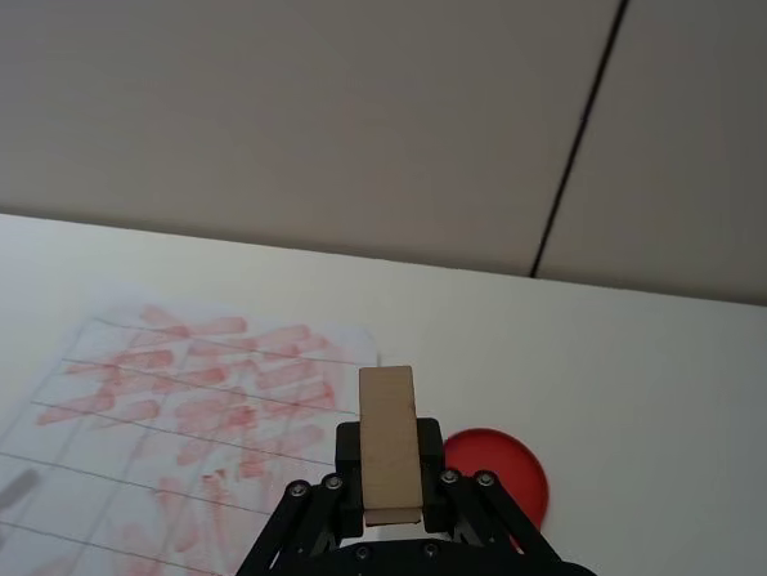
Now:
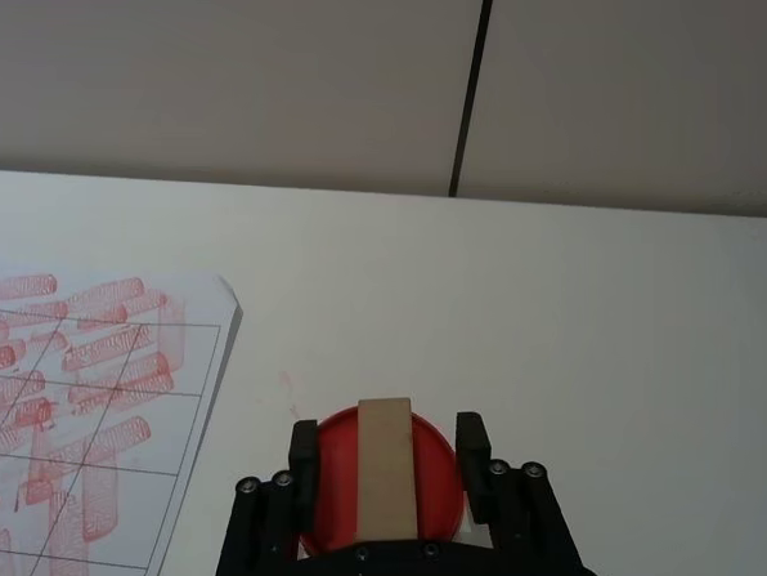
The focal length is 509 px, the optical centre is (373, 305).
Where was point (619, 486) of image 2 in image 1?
[664, 504]
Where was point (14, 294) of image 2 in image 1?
[218, 331]
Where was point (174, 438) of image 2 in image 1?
hidden
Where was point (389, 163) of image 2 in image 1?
[487, 248]
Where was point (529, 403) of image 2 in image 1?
[595, 438]
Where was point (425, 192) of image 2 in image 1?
[512, 271]
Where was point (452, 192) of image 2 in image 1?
[533, 272]
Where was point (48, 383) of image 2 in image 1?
[248, 396]
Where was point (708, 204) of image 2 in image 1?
[742, 293]
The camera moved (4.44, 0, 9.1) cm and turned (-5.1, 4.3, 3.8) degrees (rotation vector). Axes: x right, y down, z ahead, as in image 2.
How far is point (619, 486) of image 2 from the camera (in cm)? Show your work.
Match in image 1: (664, 504)
Lens distortion: small
Corrected for the turn = (664, 504) rotated by (5.1, -4.3, -3.8) degrees = (618, 430)
Disparity in y = 430 − 486 = -56 px
Pixels from centre = 430 − 305 = 125 px
Depth = (focal length × move down − pixels from centre × move ahead) / disparity = (509 × 0 − 125 × 9.1) / (-56) = (0 − 1137.5) / (-56) = -1137.5 / (-56) = 20.3 cm
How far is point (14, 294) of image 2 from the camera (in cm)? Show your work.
Match in image 1: (218, 331)
Lens distortion: small
Corrected for the turn = (218, 331) rotated by (5.1, -4.3, -3.8) degrees = (176, 298)
Disparity in x = 176 − 14 = 162 px
Pixels from centre = 176 − 373 = -197 px
Depth = (focal length × move right − pixels from centre × move ahead) / disparity = (509 × 4.44 − (-197) × 9.1) / 162 = (2259.96 − (-1792.7)) / 162 = 4052.66 / 162 = 25.0 cm
